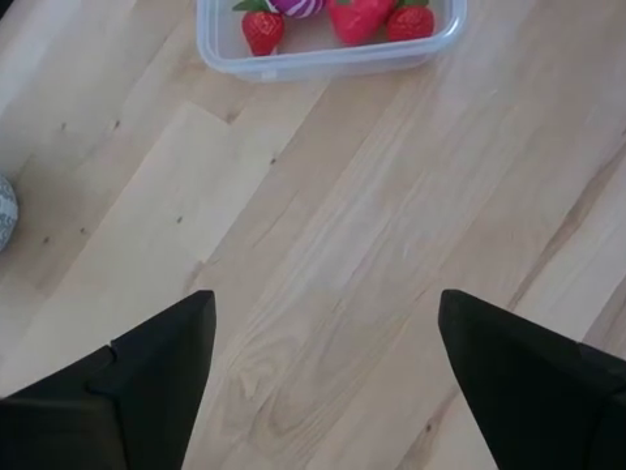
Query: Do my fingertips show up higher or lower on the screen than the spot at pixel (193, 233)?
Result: The fingertips are lower in the photo.
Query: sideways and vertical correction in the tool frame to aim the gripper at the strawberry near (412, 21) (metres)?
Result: Move the gripper 0.070 metres right and 0.097 metres up.
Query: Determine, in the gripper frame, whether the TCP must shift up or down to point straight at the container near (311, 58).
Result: For pointing at the container near (311, 58), the required vertical shift in the gripper's own frame is up.
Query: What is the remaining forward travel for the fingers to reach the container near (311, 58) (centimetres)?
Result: The container near (311, 58) is 19.8 centimetres ahead.
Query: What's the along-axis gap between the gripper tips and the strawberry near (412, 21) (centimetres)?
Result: About 22.0 centimetres, forward only.
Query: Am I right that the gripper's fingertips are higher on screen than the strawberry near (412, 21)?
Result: No.
